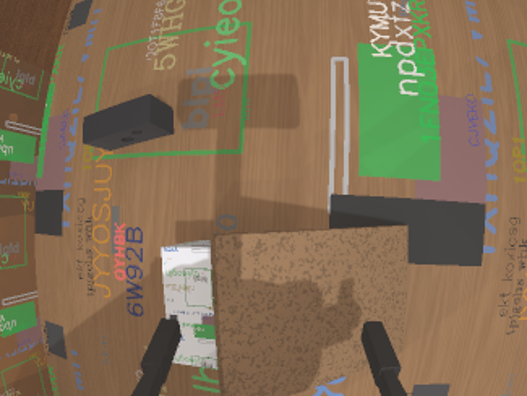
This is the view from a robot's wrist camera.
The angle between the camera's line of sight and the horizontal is 77 degrees.
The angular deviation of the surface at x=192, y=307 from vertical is 90 degrees.
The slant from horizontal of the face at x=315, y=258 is 39 degrees.
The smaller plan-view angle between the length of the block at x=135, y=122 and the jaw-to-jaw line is 7 degrees.
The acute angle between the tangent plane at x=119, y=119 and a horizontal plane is 0 degrees.
